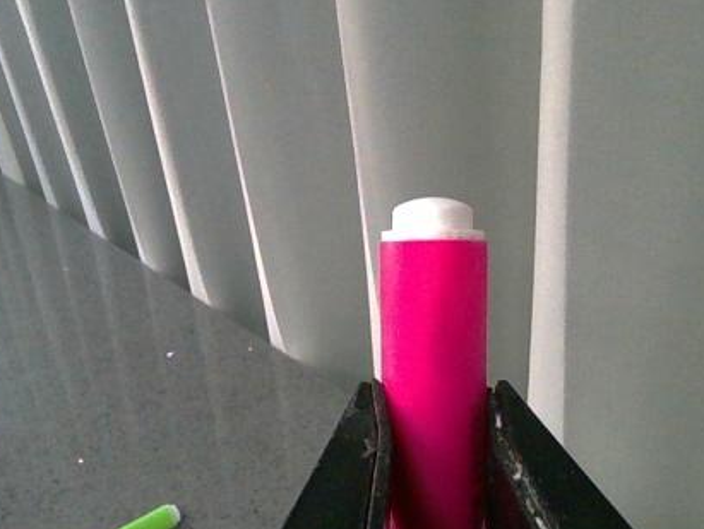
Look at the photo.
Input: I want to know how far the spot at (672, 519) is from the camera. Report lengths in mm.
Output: Close to 408 mm.
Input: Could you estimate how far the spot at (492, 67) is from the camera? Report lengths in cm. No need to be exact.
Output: I'd say 39 cm.
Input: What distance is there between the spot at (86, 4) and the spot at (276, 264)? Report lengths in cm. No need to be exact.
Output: They're about 33 cm apart.
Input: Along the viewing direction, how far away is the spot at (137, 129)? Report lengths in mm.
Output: 705 mm or so.
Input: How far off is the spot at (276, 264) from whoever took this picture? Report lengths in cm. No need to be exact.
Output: I'd estimate 58 cm.
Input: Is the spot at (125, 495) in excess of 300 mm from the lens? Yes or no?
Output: Yes.
